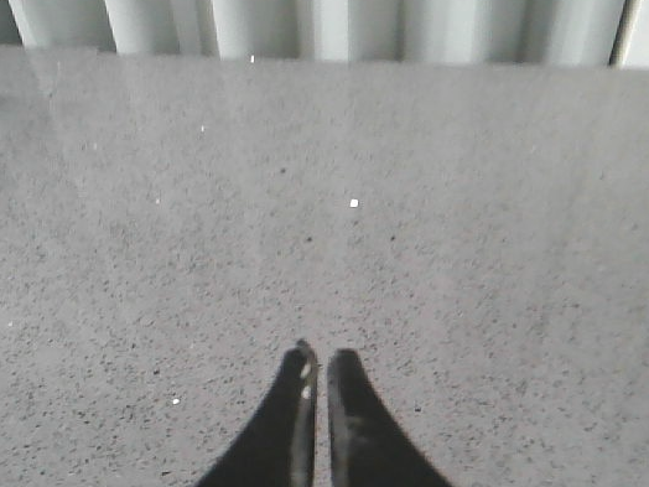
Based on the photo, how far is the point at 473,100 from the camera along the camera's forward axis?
0.569 m

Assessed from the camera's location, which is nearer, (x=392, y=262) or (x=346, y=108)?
(x=392, y=262)

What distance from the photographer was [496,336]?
0.356m

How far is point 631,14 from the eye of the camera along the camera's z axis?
0.582 meters

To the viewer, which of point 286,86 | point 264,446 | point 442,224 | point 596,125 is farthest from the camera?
point 286,86

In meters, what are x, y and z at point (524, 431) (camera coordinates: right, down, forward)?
(0.100, 0.094, 0.309)

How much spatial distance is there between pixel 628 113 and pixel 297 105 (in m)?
0.297

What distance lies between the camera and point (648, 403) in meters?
0.320

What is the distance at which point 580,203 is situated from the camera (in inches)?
17.61

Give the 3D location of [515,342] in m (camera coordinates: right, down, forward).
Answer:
(0.110, 0.057, 0.353)

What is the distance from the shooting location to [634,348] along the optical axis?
0.347m

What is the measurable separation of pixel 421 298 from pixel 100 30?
20.62 inches

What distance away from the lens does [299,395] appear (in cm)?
9.4

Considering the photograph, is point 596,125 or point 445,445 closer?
point 445,445

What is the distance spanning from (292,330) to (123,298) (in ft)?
0.375

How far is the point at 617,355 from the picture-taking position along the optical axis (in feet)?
1.126

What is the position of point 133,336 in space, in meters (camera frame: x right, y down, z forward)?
(-0.115, 0.056, 0.366)

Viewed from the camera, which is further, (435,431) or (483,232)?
(483,232)

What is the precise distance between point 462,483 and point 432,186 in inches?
9.41

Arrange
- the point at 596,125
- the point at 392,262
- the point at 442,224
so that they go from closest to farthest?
the point at 392,262 → the point at 442,224 → the point at 596,125

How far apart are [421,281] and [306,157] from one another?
0.554 ft

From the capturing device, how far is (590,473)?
292 mm

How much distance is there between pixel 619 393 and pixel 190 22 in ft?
1.840
